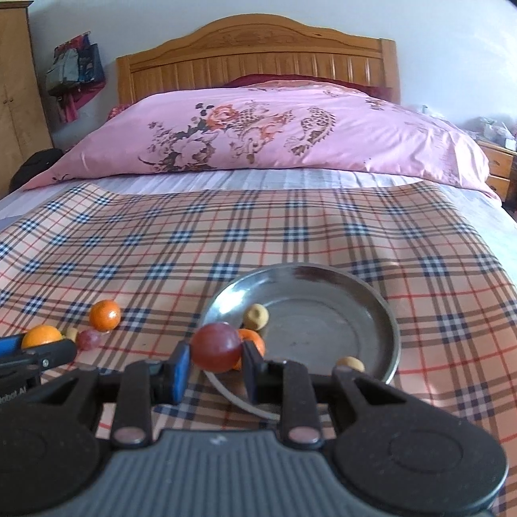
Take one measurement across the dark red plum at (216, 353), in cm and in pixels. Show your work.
Real size ≈ 2.5 cm
Opposite edges: (216, 322), (216, 372)
Apparent size = 372 − 322 = 50 px
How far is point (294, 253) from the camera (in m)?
0.429
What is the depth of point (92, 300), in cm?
41.5
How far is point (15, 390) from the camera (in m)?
0.120
